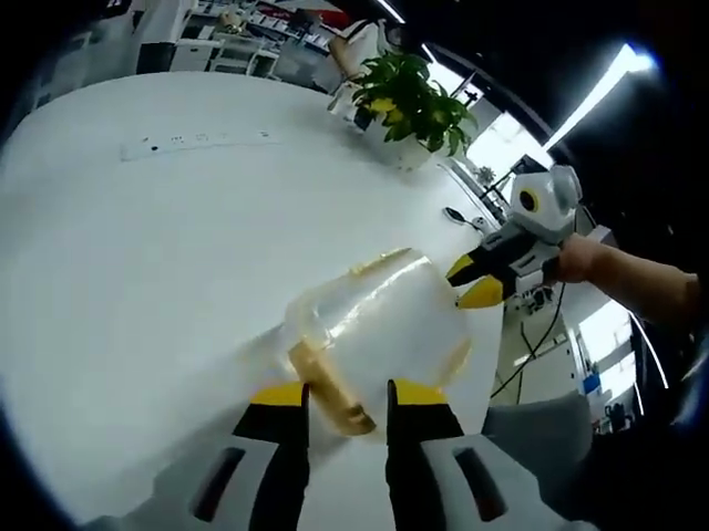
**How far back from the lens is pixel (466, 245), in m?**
0.615 m

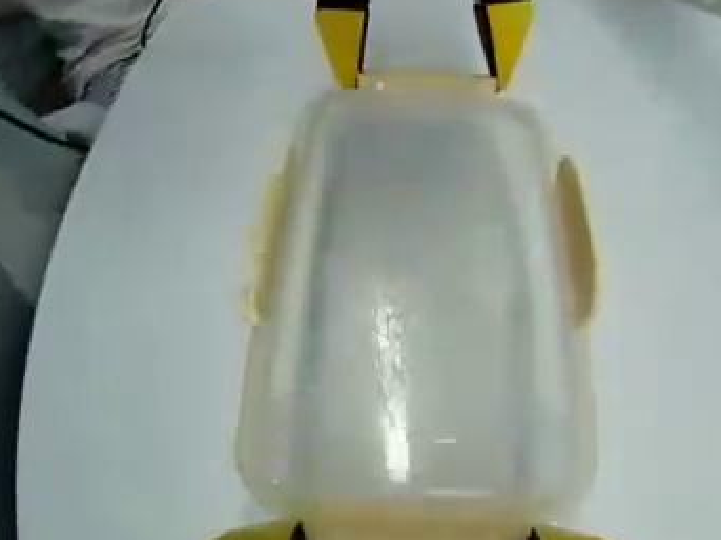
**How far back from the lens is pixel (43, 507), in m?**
0.182 m

